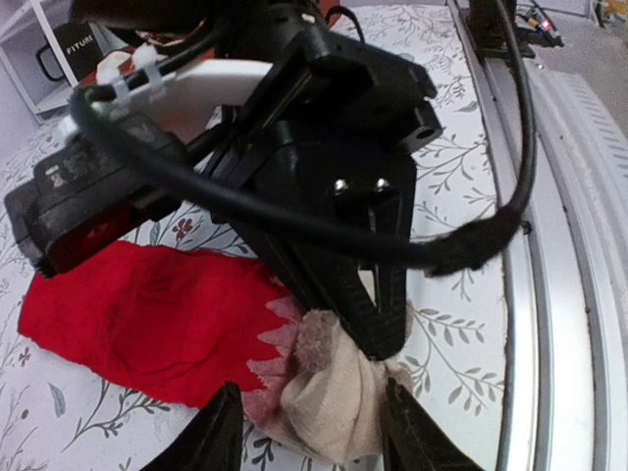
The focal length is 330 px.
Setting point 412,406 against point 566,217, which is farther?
point 566,217

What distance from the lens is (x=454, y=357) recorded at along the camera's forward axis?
0.121m

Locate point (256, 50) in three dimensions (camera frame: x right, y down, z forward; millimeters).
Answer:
(-22, -72, 119)

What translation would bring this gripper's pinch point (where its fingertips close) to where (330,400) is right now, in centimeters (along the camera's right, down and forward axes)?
(0.6, 0.2, 0.3)

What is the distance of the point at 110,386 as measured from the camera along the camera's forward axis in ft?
0.451

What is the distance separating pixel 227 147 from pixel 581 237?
182 millimetres

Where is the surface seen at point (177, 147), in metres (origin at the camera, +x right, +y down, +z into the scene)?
(-0.037, -0.023, 0.086)

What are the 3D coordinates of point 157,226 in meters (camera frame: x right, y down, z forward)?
(-0.102, -0.003, 0.207)

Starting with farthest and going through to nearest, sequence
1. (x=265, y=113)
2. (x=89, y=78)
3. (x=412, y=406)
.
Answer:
(x=89, y=78)
(x=265, y=113)
(x=412, y=406)

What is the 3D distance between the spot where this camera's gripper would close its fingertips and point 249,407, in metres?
0.033

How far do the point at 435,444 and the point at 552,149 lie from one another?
21.4 centimetres

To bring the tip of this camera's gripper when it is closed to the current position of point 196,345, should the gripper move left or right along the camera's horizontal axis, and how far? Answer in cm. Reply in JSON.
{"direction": "left", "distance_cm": 5.0}

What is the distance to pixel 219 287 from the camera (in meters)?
0.153

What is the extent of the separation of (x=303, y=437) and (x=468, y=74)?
31.4 centimetres

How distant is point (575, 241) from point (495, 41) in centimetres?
28.3

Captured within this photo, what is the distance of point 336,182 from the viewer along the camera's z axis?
10.5 cm

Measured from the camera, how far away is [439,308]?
0.448ft

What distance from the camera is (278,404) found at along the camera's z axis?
0.107 meters

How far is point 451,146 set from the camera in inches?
8.02

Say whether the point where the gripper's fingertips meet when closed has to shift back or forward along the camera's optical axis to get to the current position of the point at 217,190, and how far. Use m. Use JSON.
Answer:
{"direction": "back", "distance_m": 0.049}

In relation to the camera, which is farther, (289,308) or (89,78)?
(89,78)

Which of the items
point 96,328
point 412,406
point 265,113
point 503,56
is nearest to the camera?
point 412,406

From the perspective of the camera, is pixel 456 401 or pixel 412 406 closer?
pixel 412 406

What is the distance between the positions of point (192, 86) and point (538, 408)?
170 mm

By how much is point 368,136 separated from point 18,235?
0.113m

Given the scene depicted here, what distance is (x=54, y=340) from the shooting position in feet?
0.493

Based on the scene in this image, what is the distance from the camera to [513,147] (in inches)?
7.60
